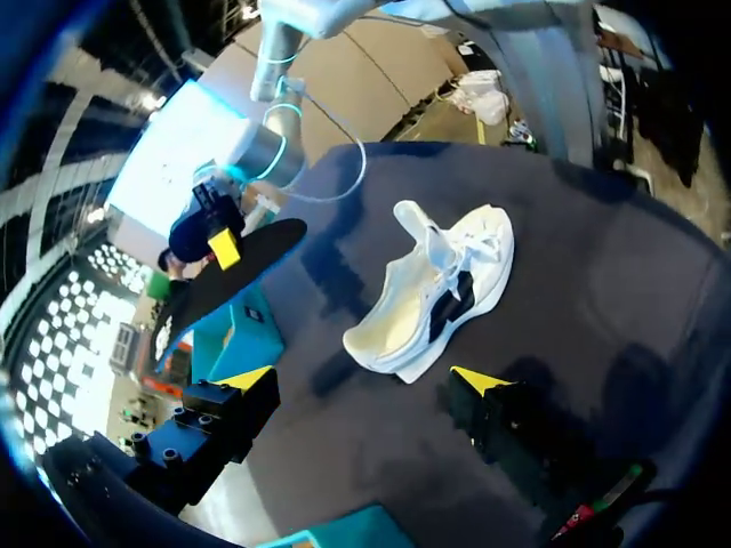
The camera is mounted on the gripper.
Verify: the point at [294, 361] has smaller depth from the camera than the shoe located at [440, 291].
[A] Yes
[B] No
[B]
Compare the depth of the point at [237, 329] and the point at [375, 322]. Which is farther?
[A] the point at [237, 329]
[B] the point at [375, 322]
[A]
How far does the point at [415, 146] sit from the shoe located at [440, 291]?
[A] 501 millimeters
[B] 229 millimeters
[A]
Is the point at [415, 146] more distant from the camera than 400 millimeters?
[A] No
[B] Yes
[B]
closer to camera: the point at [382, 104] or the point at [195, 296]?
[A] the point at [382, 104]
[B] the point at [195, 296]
[B]
